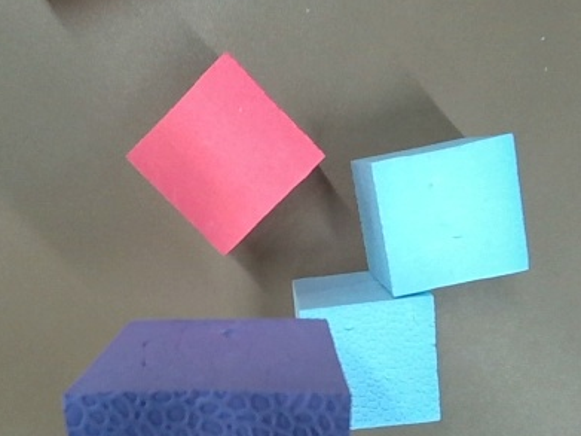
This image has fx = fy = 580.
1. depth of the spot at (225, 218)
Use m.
The camera is 0.248 metres from the spot at (225, 218).
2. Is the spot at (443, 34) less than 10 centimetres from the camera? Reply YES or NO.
NO
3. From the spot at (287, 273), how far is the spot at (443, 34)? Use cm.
Somewhere around 14.5 centimetres.
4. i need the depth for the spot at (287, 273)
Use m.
0.312 metres.
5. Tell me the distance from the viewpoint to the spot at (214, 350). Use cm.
The depth is 14.2 centimetres.
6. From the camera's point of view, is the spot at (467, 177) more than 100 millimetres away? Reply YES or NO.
YES
